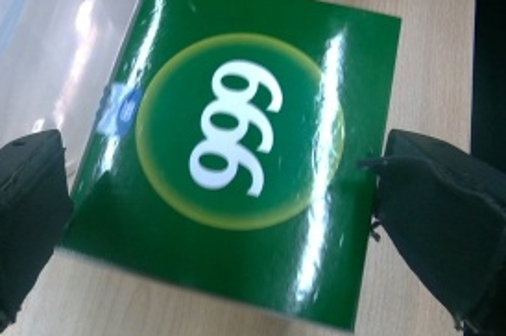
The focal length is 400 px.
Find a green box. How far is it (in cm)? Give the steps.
Position in the image: (237, 181)
Edges: (97, 119), (366, 171)
Span in the image = sqrt((366 - 97)^2 + (171 - 119)^2) = 274 px
Physical span: about 6.5 cm
Depth = focal length * physical span / span in the image = 400 * 6.5 / 274 = 9.5 cm
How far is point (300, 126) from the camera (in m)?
0.09
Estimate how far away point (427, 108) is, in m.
0.18
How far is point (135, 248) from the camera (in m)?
0.09
